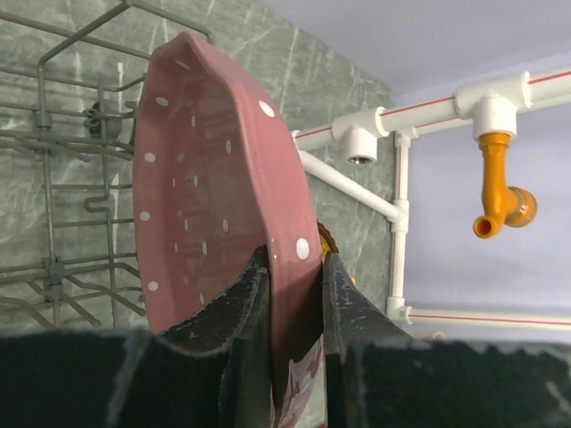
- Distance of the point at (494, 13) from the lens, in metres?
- 0.603 m
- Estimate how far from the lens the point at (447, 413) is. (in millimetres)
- 30 mm
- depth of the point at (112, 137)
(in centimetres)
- 41.0 cm
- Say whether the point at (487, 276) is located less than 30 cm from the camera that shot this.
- No
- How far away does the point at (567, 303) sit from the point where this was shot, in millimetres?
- 665 mm
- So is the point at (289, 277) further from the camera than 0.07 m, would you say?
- Yes
